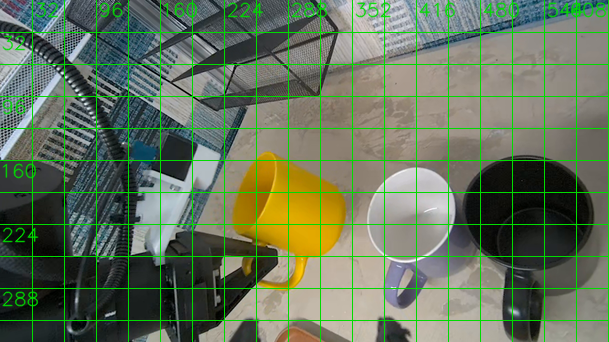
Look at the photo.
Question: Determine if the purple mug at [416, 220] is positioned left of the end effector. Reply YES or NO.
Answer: NO

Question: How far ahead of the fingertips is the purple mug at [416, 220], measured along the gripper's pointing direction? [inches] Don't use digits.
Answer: nine inches

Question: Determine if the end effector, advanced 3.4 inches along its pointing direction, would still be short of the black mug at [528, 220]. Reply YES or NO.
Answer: YES

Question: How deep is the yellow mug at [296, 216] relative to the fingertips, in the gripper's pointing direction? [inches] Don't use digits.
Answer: seven inches

